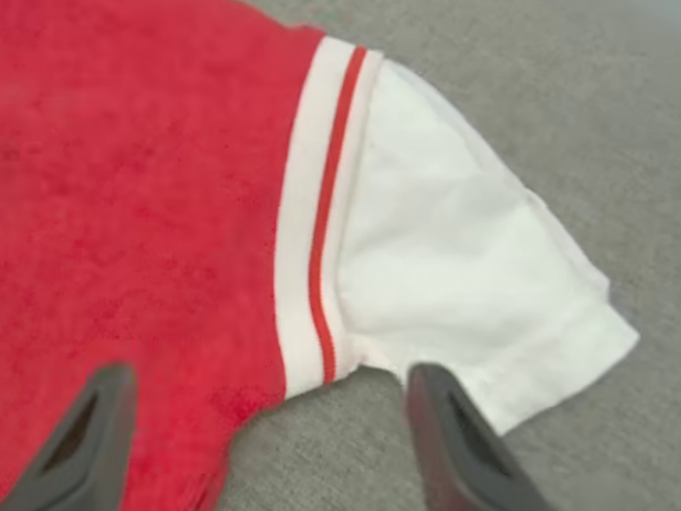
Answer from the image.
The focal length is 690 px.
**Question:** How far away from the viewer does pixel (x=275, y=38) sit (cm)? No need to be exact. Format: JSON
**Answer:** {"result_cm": 19}

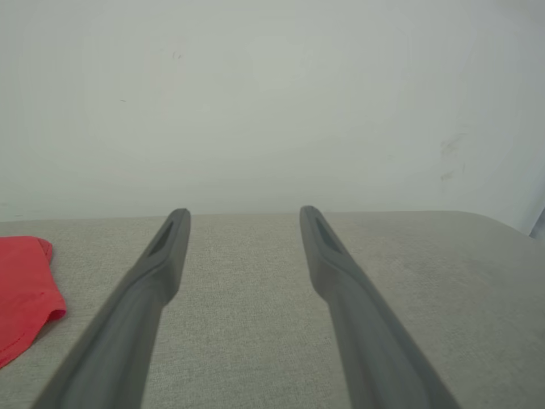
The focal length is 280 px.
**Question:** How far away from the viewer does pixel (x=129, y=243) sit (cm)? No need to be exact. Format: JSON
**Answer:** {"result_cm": 37}

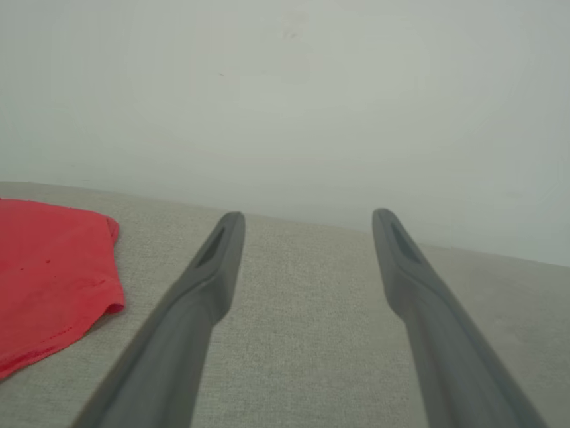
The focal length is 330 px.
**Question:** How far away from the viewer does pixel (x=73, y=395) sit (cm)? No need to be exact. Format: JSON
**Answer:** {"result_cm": 23}

